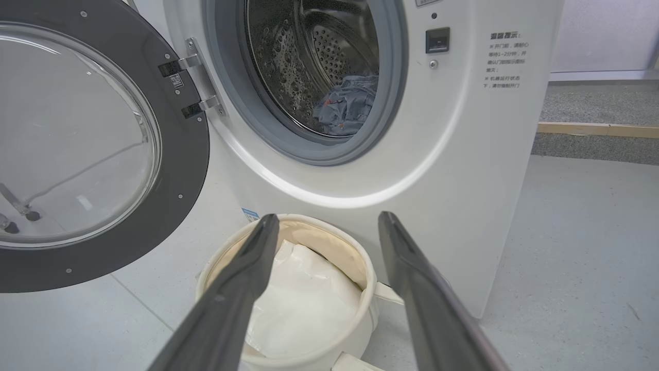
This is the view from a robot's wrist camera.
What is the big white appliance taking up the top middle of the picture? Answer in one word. washer
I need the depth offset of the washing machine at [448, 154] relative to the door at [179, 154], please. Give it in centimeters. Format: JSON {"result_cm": -17.9}
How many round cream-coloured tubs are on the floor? one
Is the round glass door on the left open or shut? open
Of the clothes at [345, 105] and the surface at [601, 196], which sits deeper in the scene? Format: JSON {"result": "surface at [601, 196]"}
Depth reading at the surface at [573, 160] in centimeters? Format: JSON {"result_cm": 78.6}
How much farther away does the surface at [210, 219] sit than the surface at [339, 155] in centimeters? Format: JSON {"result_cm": 54.4}
